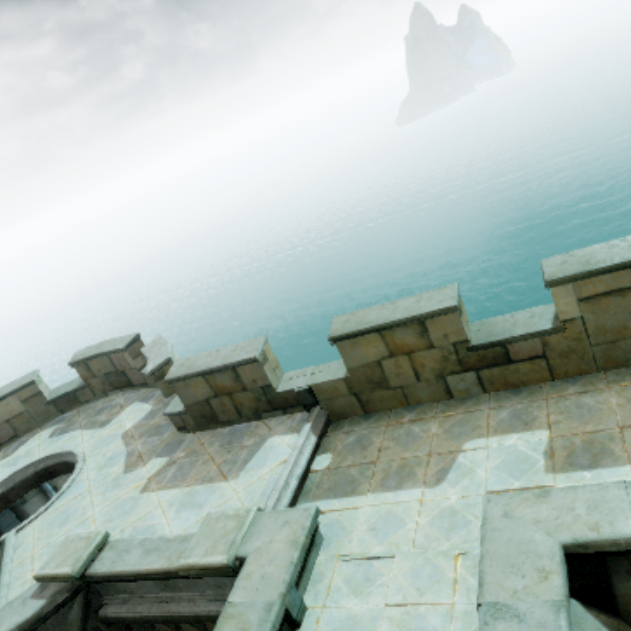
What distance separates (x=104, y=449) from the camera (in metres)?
13.6

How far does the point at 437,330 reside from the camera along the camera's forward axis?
935 cm

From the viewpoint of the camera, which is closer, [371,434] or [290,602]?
[290,602]

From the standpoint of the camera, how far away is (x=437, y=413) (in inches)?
382

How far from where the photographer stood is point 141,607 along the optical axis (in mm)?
9075

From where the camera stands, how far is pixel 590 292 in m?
8.31

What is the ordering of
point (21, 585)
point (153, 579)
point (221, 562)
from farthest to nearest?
point (21, 585)
point (153, 579)
point (221, 562)

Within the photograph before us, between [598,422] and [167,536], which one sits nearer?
[598,422]

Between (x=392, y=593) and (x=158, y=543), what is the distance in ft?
13.4

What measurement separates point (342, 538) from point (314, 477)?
5.53 feet

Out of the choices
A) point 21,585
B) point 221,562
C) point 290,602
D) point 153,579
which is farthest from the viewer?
point 21,585

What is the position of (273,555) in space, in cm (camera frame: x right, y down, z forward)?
(-57, 326, 744)

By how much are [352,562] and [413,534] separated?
0.91 m

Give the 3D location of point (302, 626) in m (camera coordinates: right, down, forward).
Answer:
(-0.16, 3.95, 6.94)

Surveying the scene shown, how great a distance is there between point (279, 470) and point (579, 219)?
249 feet

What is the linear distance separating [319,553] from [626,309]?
5.81 meters

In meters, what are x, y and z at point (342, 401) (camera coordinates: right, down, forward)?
(0.52, 1.68, 10.66)

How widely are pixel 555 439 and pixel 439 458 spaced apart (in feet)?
5.70

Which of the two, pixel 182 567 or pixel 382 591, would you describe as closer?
pixel 382 591

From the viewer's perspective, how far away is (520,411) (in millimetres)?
8817

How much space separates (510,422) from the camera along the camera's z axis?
8.70 metres

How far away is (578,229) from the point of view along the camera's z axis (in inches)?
2850

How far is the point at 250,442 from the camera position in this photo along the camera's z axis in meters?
10.9
